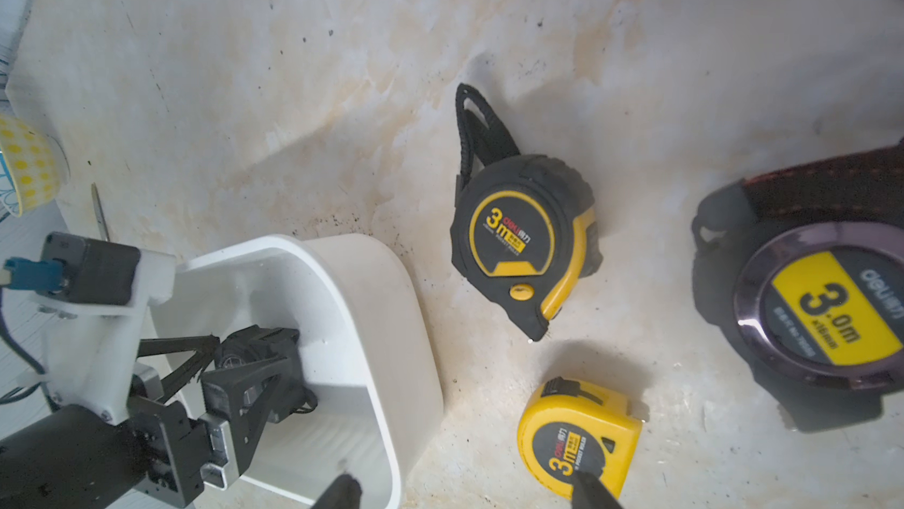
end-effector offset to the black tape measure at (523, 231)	22 millimeters right / 36 millimeters up / 79 millimeters forward
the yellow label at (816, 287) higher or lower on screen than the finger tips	Higher
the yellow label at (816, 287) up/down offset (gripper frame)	37 millimeters up
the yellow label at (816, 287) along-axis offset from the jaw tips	32 millimeters
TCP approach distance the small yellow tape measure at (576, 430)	63 millimeters
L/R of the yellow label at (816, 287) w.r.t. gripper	Right
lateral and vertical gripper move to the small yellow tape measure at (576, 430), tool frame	51 millimeters right / 52 millimeters down
